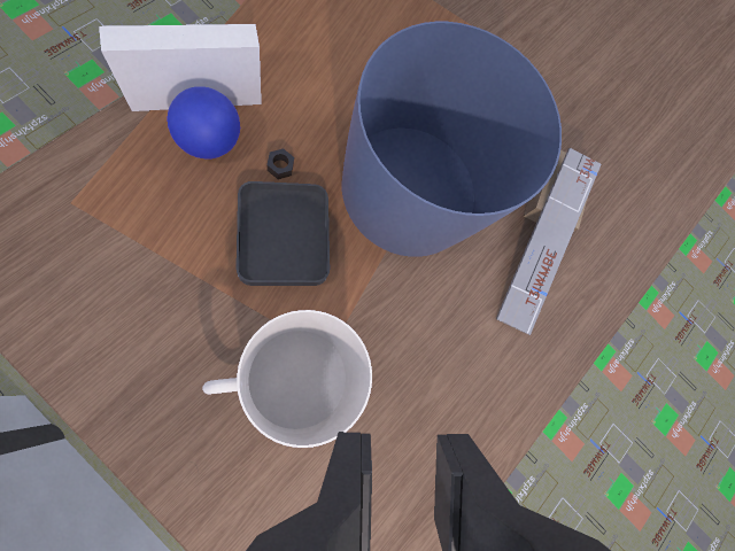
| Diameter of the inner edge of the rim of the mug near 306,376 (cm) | 9.4 |
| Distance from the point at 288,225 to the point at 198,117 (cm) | 12.9 |
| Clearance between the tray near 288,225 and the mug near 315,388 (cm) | 4.4 |
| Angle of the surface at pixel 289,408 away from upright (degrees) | 90 |
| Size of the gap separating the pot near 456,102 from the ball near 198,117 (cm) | 10.5 |
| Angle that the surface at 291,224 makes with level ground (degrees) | 0 |
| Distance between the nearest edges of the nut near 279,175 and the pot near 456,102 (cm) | 5.2 |
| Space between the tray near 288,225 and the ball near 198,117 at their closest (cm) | 3.3 |
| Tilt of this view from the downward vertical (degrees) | 18 |
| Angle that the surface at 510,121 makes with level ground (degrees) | 87 |
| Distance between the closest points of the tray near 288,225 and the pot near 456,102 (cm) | 1.7 |
